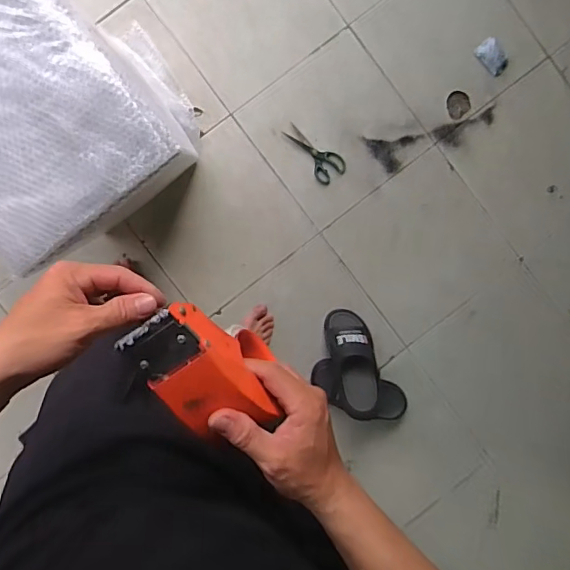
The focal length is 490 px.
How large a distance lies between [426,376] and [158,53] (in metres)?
1.12

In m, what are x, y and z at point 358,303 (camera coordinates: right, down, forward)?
(0.193, 0.034, 1.390)

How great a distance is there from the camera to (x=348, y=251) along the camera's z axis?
1.37 meters

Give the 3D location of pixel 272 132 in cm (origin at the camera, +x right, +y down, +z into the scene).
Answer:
(-3.8, -42.3, 128.0)

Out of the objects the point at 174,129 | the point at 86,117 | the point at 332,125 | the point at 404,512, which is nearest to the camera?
the point at 86,117

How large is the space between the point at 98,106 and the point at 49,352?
45.2 cm

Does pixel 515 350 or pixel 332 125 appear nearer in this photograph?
pixel 332 125

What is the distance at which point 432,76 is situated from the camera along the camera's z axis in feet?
4.33

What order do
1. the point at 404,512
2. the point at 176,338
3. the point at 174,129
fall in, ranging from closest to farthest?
1. the point at 176,338
2. the point at 174,129
3. the point at 404,512

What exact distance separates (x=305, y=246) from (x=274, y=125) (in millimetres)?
341

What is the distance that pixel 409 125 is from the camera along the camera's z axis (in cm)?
132.4

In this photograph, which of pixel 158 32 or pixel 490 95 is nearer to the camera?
pixel 158 32

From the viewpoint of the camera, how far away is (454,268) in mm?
1361

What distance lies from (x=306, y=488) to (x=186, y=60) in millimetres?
1136

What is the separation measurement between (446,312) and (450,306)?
0.76 inches

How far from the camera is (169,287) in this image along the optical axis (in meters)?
1.28

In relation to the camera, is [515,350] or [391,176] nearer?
[391,176]

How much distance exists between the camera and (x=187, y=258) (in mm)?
1294

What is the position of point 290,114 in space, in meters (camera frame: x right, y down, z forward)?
(0.013, -0.469, 1.270)

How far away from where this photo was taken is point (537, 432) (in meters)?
1.51

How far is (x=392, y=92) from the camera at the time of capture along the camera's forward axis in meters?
1.30

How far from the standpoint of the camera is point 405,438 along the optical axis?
1.46 metres

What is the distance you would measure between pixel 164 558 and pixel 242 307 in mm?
987
